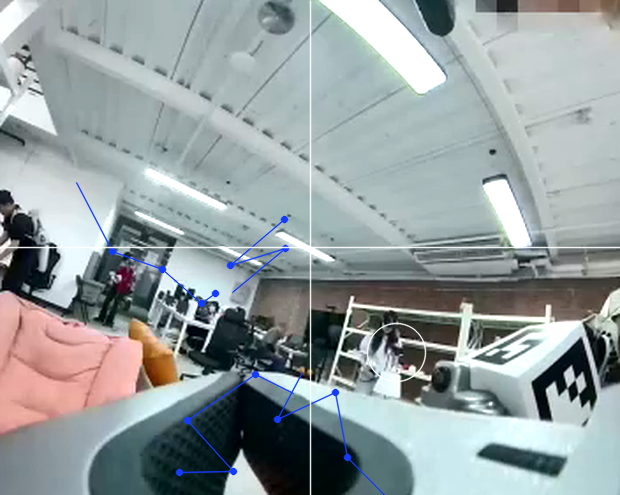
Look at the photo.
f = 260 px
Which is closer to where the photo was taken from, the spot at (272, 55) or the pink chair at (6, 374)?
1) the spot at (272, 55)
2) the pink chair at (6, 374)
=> 2
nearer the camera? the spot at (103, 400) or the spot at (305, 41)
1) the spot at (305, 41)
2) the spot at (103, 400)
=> 2
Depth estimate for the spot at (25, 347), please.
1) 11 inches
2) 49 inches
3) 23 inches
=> 3
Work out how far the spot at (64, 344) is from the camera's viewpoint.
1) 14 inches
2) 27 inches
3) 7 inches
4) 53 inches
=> 2
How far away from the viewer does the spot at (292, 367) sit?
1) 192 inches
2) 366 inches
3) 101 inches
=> 1
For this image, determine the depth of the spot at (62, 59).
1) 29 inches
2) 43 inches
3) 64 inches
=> 3
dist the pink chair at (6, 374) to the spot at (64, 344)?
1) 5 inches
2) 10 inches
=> 2
